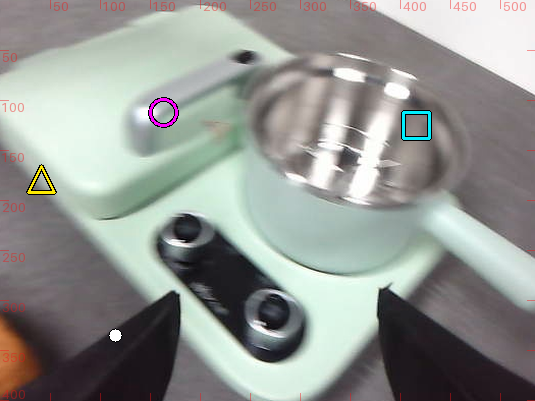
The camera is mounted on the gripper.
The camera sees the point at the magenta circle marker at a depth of 0.335 m.
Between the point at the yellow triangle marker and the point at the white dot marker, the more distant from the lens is the point at the yellow triangle marker.
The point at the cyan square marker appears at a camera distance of 0.351 m.
